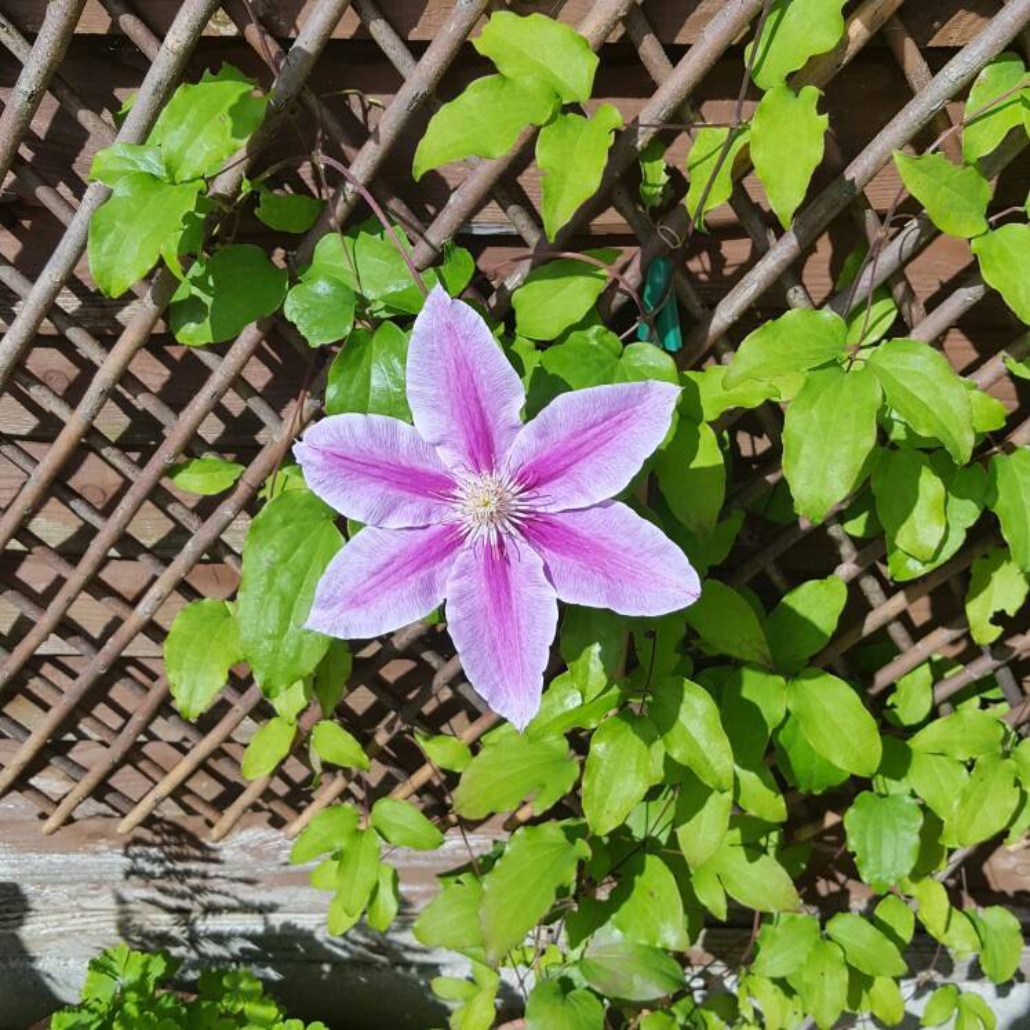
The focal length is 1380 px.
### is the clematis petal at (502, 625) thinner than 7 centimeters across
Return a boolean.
true

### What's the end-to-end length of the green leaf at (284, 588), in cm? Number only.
8.1

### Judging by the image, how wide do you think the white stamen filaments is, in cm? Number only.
2.5

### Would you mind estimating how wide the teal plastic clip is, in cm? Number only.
1.2

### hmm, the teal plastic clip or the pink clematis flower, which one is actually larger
pink clematis flower

